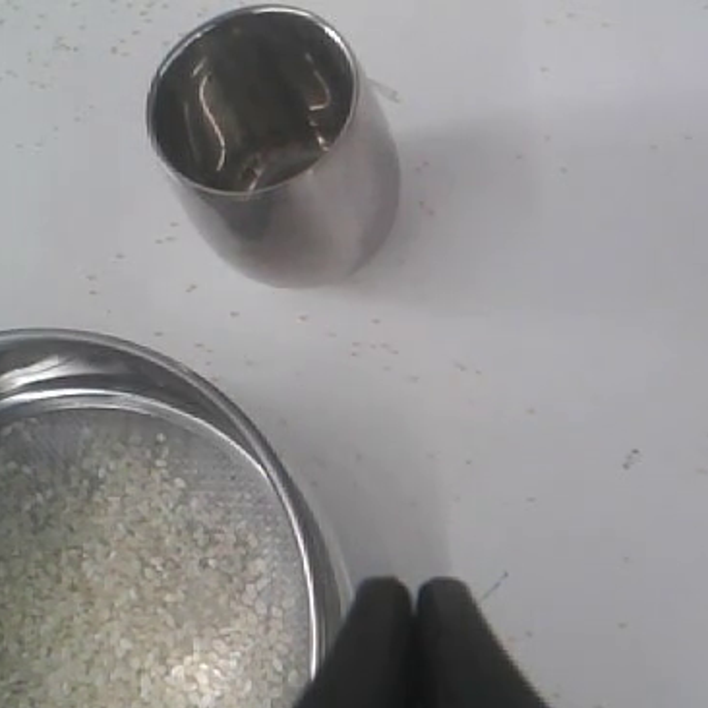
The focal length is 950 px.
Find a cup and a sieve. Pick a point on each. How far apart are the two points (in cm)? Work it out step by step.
Cup: at (271, 136), depth ≈ 33.1 cm
Sieve: at (39, 401), depth ≈ 34.2 cm
Gap across the image ≈ 12.4 cm
Depth gap = 34.2 − 33.1 = 1.1 cm
Straight-line distance = √(gap across the image² + depth gap²) = √(12.4² + 1.1²) = 12.4 cm
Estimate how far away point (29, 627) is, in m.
0.317
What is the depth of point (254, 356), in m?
0.341
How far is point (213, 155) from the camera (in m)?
0.316
